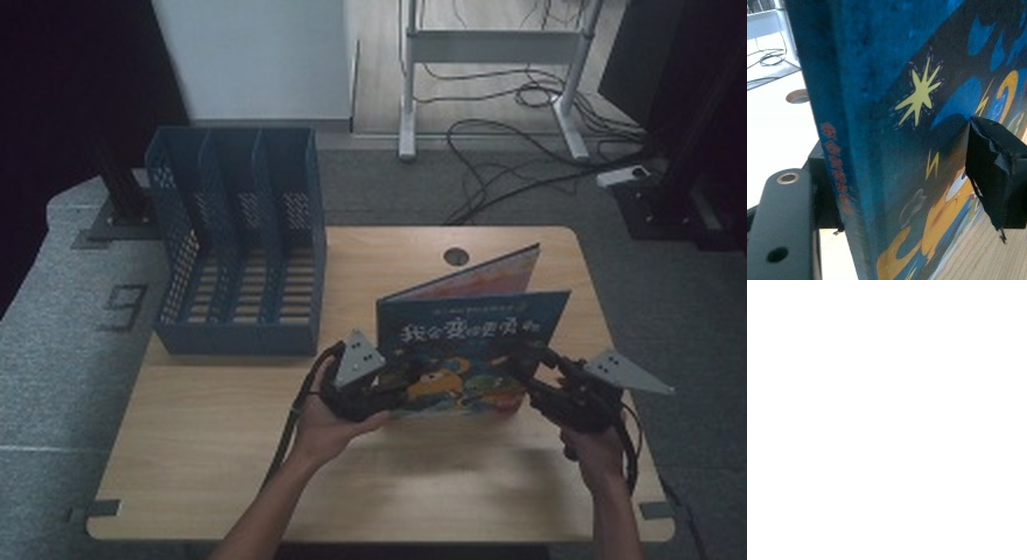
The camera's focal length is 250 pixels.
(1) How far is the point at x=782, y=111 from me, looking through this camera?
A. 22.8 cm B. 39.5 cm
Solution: B
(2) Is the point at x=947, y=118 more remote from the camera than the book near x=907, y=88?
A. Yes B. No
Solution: A
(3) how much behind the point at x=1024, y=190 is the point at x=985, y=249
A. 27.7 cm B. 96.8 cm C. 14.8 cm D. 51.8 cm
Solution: C
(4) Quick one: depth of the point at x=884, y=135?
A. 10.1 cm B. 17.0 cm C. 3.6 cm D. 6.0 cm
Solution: D
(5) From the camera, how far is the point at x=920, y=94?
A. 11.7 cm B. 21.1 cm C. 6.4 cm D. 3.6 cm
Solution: C
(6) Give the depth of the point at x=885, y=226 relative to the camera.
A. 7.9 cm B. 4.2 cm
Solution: A
